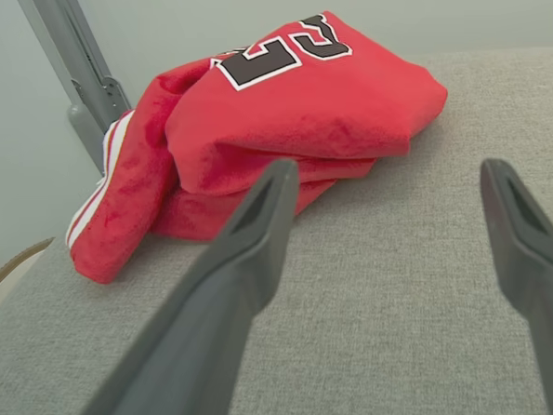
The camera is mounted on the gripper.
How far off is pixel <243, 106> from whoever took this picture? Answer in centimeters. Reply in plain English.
Pixel <243, 106> has a depth from the camera of 25.7 cm.
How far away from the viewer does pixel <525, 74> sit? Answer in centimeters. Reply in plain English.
The camera sees pixel <525, 74> at a depth of 36.8 cm.
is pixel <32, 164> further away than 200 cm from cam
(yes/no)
No.
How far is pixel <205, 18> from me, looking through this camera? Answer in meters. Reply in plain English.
Seen from the camera, pixel <205, 18> lies at a depth of 0.822 m.
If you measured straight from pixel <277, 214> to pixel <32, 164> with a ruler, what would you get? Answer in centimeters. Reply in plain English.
The distance from pixel <277, 214> to pixel <32, 164> is 78.5 cm.
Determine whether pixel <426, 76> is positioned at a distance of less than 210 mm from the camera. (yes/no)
No.
